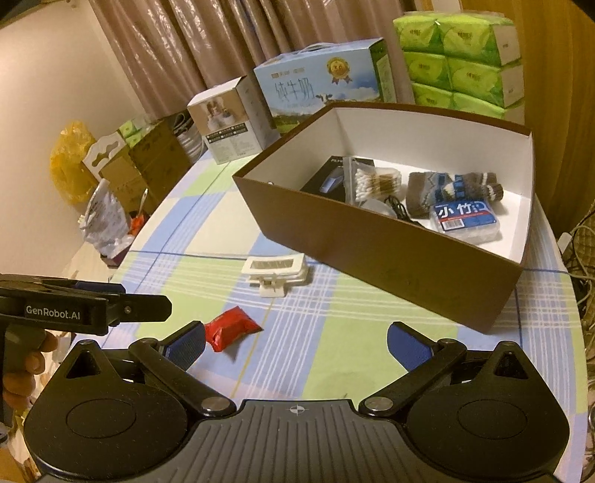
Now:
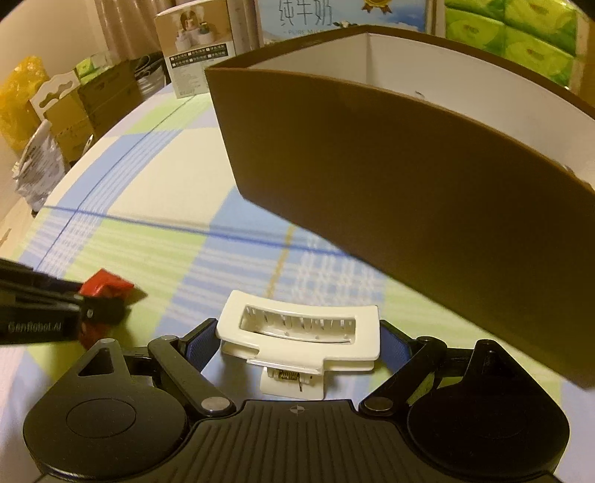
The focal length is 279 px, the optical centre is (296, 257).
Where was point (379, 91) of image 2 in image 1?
[299, 192]
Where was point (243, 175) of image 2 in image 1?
[263, 226]
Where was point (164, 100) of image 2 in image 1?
[207, 165]
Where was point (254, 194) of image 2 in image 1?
[271, 235]
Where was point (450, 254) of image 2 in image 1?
[354, 254]
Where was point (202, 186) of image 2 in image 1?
[243, 232]
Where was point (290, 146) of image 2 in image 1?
[279, 213]
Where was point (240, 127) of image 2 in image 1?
[256, 203]
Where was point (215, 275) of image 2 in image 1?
[253, 280]
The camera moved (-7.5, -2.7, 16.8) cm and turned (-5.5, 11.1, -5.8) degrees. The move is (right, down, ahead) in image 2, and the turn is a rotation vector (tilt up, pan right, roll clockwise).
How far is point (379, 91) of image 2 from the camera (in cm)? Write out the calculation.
Match in image 1: (299, 192)
Lens distortion: too large to triangulate
Depth by eye ~ 9.4 cm
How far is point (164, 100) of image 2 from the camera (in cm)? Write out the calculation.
Match in image 1: (207, 165)
Lens distortion: too large to triangulate
Depth by eye ~ 44.2 cm
